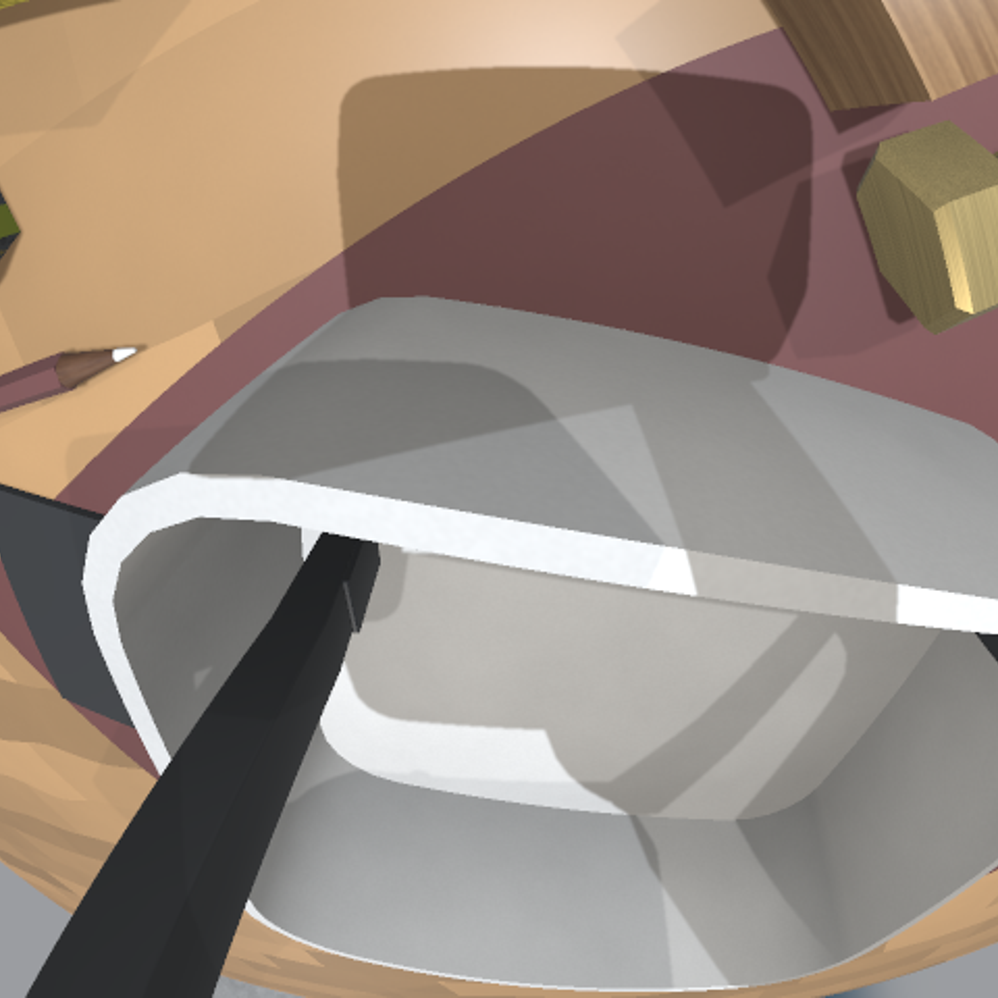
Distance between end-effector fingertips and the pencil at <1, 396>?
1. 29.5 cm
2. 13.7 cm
2
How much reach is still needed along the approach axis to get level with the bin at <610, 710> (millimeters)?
11 mm
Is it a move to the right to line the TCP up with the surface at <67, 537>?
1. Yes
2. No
2
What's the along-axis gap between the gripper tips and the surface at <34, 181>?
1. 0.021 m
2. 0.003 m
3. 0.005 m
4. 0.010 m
1
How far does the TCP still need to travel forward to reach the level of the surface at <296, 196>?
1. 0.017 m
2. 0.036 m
1
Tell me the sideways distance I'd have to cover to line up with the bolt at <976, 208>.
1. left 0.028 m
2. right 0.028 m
2
